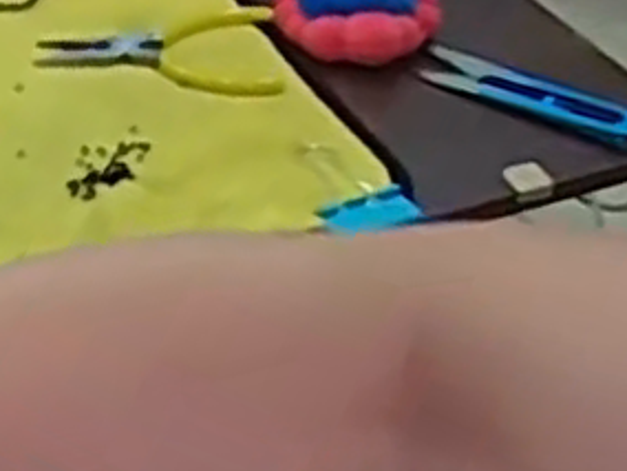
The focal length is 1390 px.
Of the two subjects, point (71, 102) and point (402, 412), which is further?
point (71, 102)

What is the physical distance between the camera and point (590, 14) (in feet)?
6.991

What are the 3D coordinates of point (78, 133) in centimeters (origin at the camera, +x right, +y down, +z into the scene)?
(-10.4, -4.5, 60.6)

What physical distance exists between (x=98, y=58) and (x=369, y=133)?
13.7cm

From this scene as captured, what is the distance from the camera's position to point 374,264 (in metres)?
0.356

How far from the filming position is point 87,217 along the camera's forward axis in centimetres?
56.3

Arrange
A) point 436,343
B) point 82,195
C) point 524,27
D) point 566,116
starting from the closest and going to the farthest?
point 436,343 < point 82,195 < point 566,116 < point 524,27

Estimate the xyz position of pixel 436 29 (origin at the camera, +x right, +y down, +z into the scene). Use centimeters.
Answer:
(6.0, -10.1, 68.5)

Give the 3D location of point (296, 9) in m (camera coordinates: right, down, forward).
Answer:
(-0.008, -0.111, 0.683)

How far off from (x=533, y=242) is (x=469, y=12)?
1.272 feet

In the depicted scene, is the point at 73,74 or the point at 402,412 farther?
the point at 73,74

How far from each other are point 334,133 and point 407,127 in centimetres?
3.5

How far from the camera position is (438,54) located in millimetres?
683

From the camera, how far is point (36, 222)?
1.865 feet

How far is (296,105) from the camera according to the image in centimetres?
63.3

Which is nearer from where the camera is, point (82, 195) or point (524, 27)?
point (82, 195)

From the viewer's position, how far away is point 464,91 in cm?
66.4

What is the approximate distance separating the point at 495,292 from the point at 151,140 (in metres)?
0.293

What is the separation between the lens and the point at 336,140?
618 mm

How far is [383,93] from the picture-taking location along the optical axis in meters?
0.659

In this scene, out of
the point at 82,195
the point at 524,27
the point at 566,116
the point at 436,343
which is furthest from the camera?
the point at 524,27

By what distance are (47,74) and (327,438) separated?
34.0 cm

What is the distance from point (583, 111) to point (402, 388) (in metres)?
0.324
